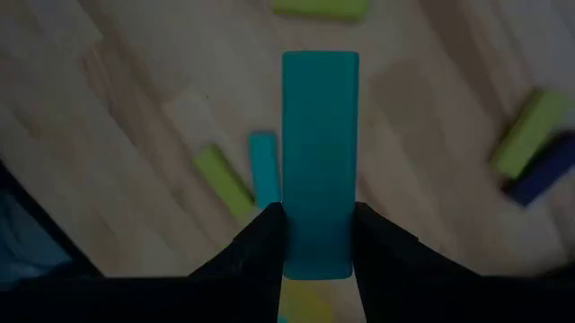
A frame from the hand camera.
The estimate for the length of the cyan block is 0.072 metres.
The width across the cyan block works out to 0.023 metres.
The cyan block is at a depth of 0.091 metres.
